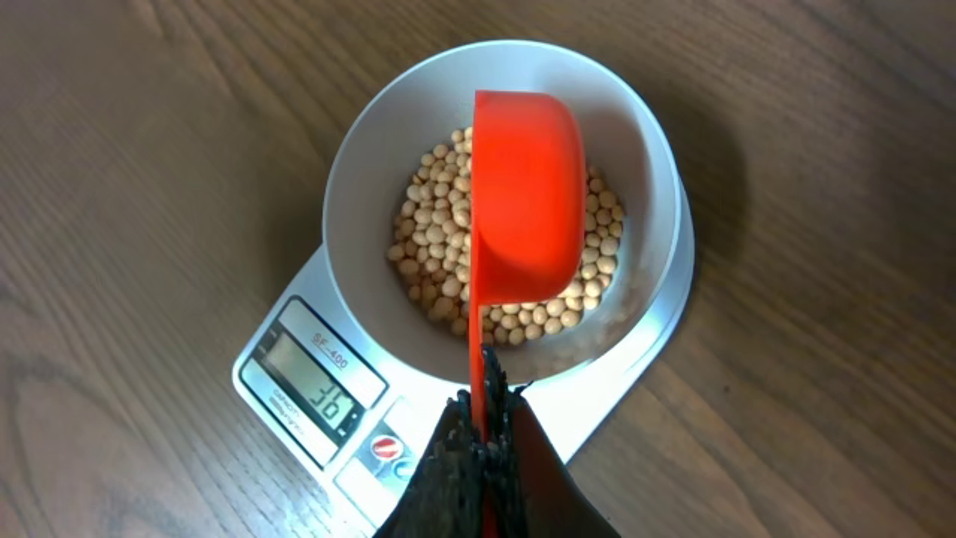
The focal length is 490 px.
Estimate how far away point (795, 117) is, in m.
0.224
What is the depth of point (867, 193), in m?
0.213
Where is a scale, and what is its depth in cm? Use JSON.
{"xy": [350, 405], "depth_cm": 22.8}
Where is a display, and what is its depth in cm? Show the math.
Pixel: (314, 383)
Edge pixels: (273, 345), (344, 416)
Span in pixels = √((344 − 273)² + (416 − 345)²) = 100 px
True span ≈ 5.1 cm
Distance = focal length × true span / span in pixels = 490 × 5.1 / 100 = 25.0 cm
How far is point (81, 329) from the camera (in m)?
0.289
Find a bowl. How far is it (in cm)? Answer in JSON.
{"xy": [423, 105], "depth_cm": 18.6}
